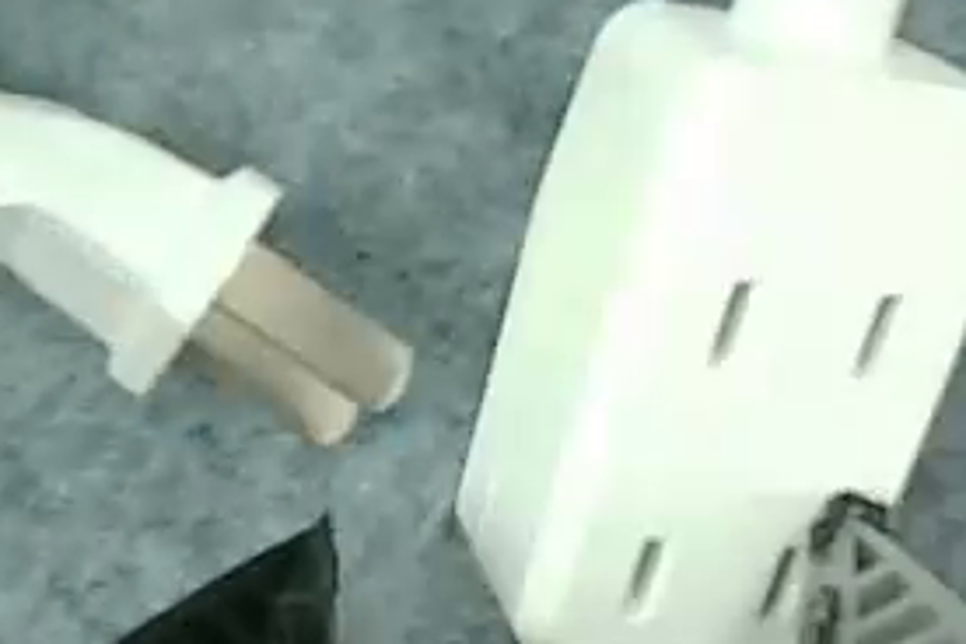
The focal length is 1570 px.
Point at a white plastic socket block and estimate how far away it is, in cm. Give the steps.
Location: (761, 225)
Endpoints: (525, 235), (947, 376)
Apparent span = sqrt((947 - 525)^2 + (376 - 235)^2) = 445 px
Real span ≈ 3.4 cm
Depth = focal length * real span / apparent span = 1570 * 3.4 / 445 = 12.0 cm
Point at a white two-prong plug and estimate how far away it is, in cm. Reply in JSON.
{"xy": [141, 243], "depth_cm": 11.5}
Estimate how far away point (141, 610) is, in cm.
15.0
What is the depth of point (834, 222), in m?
0.11
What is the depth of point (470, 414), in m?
0.14
